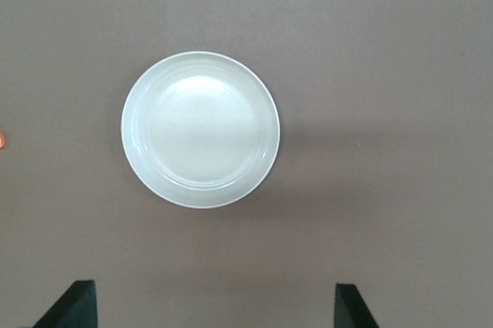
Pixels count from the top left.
sideways and vertical correction to aim the gripper at the plate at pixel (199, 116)? Answer in a sentence. Answer: Move 0.045m left and 0.053m up to align with the plate.
depth of the plate
Tell me briefly. Answer: About 0.521m.
